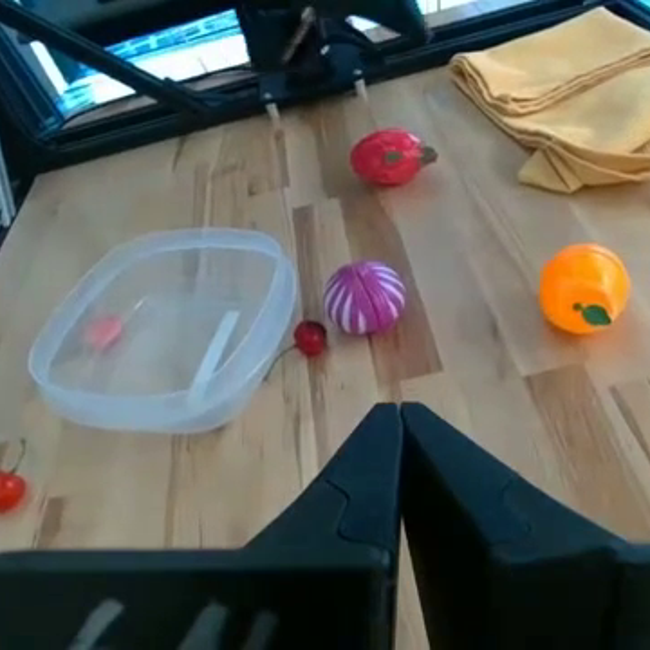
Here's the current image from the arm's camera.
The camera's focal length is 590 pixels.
Would you need to slide right to line up with the orange fruit seen at x=584, y=286? Answer in JSON.
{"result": true}
I need the distance between the fingertips and the red fruit seen at x=392, y=154. [cm] Answer in JSON.
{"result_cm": 44.5}
How much reach is still needed along the approach axis to get level with the orange fruit seen at x=584, y=286? [cm] Answer in JSON.
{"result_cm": 24.3}
Distance, please: fingertips to the magenta striped fruit seen at x=363, y=297. [cm] Answer in JSON.
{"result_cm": 29.3}
